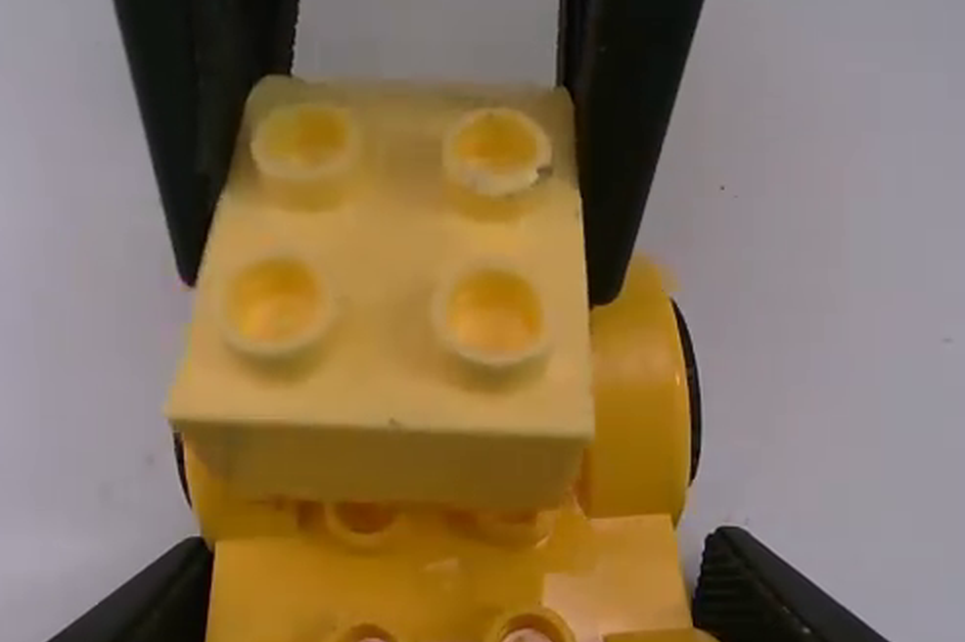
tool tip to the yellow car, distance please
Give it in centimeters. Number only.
3.2
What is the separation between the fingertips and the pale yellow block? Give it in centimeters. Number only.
4.6
